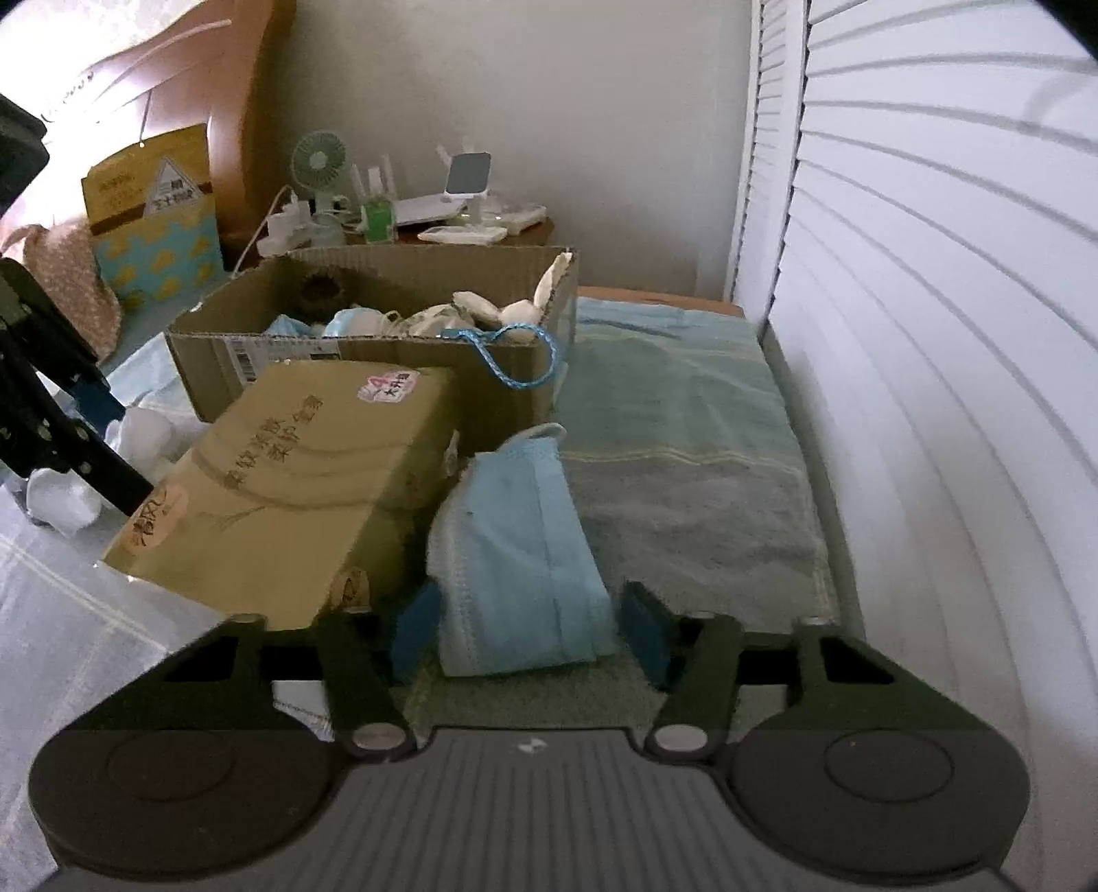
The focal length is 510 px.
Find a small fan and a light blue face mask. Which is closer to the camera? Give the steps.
Small fan: pixel (318, 159), depth: about 65.6 cm
Light blue face mask: pixel (512, 568), depth: about 16.0 cm
Compare the depths: 16.0 < 65.6
Closer: light blue face mask
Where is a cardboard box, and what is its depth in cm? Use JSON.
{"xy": [302, 506], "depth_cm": 14.4}
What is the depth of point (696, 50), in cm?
60.3
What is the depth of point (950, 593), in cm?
12.1
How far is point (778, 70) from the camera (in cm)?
44.4
